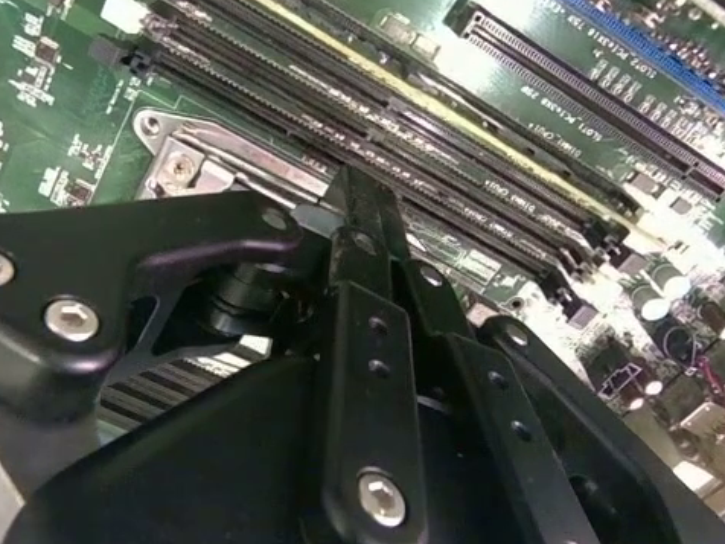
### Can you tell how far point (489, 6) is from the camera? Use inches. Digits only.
6

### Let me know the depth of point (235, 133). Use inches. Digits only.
7

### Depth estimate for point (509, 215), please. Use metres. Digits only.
0.18

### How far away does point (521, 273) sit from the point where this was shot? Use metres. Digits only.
0.19

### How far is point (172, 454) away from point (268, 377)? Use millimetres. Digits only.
20

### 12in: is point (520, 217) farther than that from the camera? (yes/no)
No.

